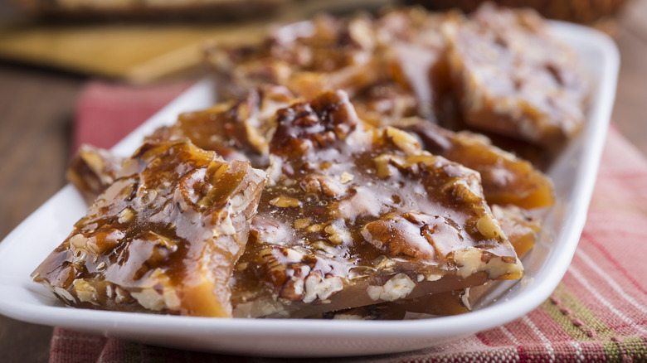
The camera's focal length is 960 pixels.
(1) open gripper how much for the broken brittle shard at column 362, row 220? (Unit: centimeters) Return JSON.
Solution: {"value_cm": 6.0}
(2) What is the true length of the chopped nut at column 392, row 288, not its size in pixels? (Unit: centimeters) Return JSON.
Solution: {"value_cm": 1.2}
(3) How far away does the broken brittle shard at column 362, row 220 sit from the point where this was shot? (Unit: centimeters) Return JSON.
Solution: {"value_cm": 24.1}
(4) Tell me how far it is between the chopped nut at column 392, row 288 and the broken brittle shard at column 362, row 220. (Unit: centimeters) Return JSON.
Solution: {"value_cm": 2.0}
